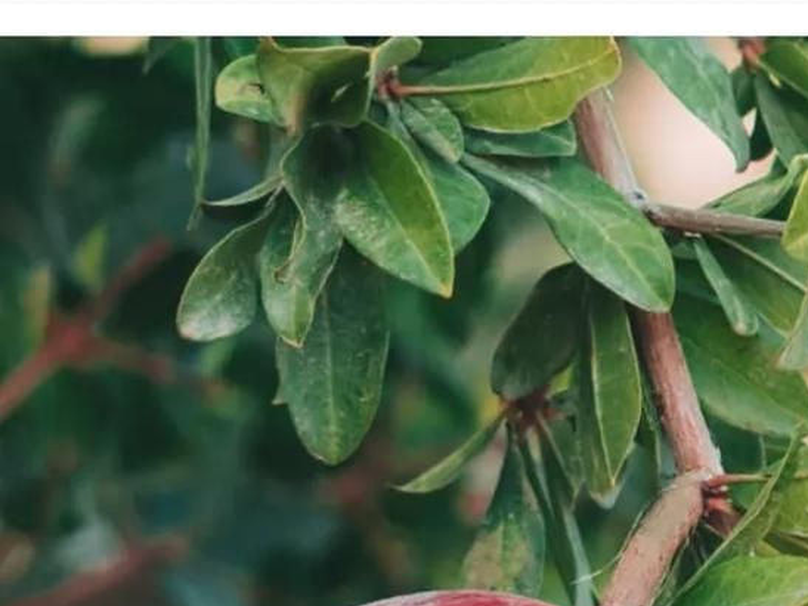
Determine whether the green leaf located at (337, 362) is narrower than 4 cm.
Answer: yep
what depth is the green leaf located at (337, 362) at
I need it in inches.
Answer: 23.1 in from the camera.
